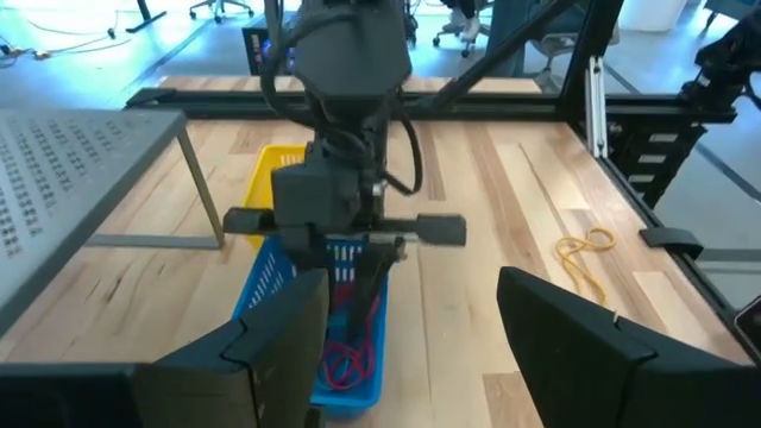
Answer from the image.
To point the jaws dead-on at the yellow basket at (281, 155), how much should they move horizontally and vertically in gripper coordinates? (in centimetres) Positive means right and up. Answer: [-13.5, -3.3]
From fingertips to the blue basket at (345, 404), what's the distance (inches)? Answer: 6.5
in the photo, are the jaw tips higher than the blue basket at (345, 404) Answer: yes
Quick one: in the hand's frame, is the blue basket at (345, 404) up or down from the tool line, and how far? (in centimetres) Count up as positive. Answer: -13.6
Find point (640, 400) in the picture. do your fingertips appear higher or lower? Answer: higher
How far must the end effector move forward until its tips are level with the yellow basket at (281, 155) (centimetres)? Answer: 36.9
